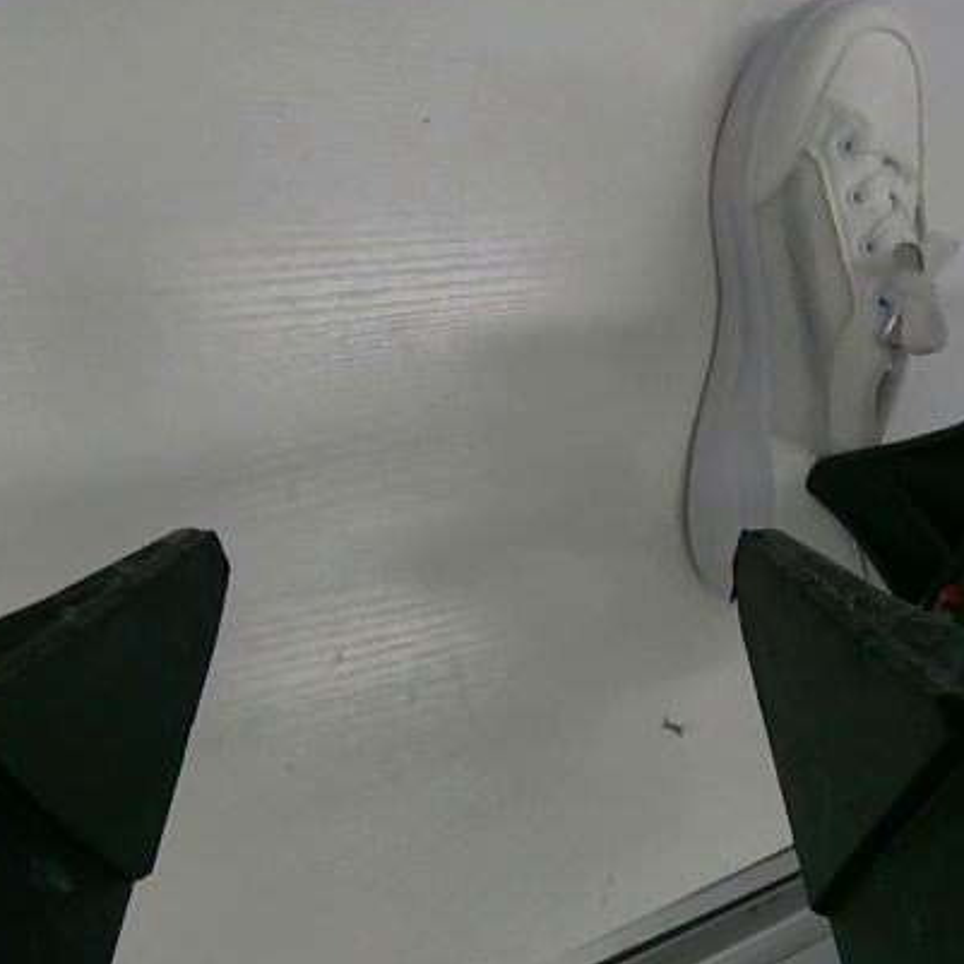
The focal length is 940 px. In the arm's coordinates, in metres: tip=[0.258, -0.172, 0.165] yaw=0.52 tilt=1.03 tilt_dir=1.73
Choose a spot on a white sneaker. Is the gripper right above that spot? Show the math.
White sneaker: at (830, 260)
Where the gripper would land: (235, 518)
Gap right in the picture ≈ 0.199 m
Gap up in the picture ≈ 0.090 m
Picture right, in the arm's axes = (cos(yaw), sin(yaw)) = (cos(0.52), sin(0.52)) = (0.868, 0.497)
Picture up, in the arm's axes = (-sin(yaw), cos(yaw)) = (-0.497, 0.868)
Move = gap right · picture right + gap up · picture up = 0.199 · (0.868, 0.497) + 0.090 · (-0.497, 0.868) = (0.128, 0.177) m
Target = tip + move = (0.258, -0.172) + (0.128, 0.177) = (0.386, 0.005) m
Length of the move = √(0.128² + 0.177²) = 0.218 m
Lined up (within 0.02 m)? 0.218 ≥ 0.02, so no
